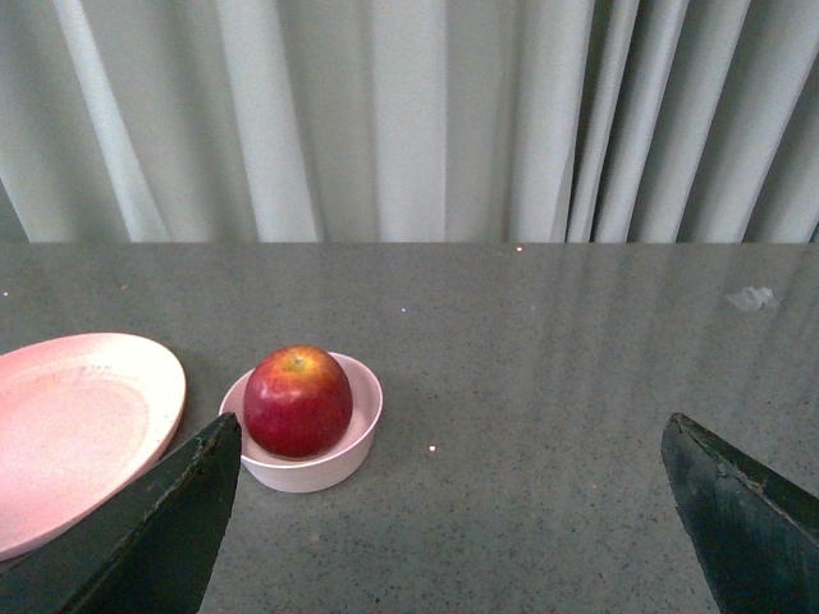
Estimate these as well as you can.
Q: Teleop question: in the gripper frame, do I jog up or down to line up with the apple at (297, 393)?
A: down
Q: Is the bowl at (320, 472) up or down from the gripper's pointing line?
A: down
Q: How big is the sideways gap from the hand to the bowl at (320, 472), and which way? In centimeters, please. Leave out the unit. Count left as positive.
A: +7.1
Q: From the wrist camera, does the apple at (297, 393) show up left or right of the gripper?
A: left
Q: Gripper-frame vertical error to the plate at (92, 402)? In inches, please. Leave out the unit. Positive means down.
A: +8.5
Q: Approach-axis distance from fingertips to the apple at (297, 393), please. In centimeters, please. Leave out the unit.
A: 19.4
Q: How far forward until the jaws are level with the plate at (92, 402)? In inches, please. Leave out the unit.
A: 10.4
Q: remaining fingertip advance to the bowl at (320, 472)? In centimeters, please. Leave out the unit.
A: 17.4
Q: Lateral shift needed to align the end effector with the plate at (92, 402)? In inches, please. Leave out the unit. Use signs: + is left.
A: +11.2
